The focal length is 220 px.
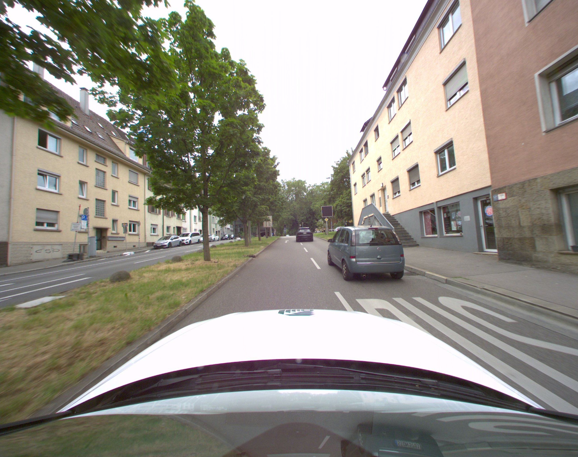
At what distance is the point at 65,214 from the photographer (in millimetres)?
17776

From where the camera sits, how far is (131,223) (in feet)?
83.0

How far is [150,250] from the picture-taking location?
2428 centimetres

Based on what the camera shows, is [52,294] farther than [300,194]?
No

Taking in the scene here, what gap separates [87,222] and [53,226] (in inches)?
116

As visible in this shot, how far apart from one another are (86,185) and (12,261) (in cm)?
827

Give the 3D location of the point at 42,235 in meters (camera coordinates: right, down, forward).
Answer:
(-18.60, 0.58, 16.08)

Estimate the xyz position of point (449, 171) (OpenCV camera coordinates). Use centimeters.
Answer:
(723, -256, 1001)

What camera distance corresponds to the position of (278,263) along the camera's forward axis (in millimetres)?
9750

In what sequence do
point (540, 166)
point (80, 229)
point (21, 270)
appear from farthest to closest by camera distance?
point (80, 229), point (21, 270), point (540, 166)

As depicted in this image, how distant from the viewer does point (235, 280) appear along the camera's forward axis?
663 centimetres

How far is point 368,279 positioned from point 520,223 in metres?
4.72

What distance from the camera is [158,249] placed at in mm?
25598

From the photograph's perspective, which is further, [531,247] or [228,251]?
[228,251]

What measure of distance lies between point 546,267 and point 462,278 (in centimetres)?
216

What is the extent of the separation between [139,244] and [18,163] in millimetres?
11292

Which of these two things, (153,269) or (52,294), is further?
(153,269)

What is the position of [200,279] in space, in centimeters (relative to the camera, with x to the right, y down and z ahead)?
(-267, 148, 625)

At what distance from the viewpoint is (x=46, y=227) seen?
16.5 metres

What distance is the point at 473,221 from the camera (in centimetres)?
886

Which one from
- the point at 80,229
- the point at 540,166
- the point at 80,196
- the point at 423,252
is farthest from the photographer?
the point at 80,196

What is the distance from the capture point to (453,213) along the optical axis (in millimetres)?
10298

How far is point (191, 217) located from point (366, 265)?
4264cm
